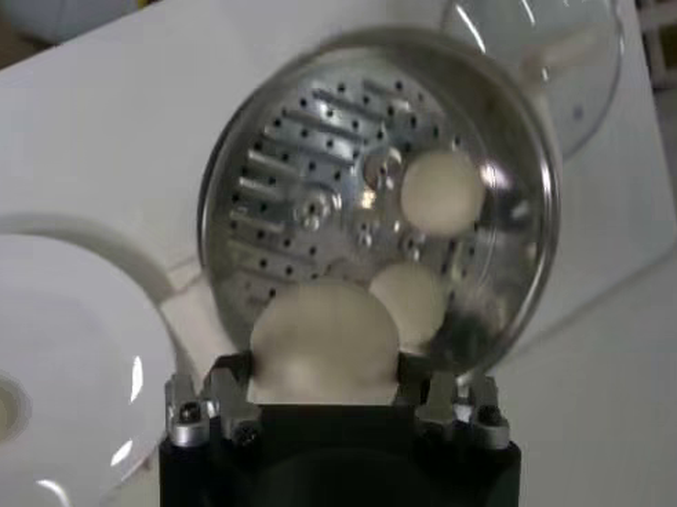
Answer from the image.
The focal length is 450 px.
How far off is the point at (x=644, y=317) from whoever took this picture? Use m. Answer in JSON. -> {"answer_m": 0.657}
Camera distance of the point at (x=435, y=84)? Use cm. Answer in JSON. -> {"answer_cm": 40.0}
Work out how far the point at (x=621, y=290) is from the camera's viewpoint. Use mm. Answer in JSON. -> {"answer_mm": 727}
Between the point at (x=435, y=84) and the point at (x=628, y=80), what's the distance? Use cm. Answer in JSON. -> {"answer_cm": 42.8}
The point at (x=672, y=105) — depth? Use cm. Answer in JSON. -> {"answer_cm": 139.4}
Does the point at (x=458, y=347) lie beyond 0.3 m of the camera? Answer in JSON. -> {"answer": true}
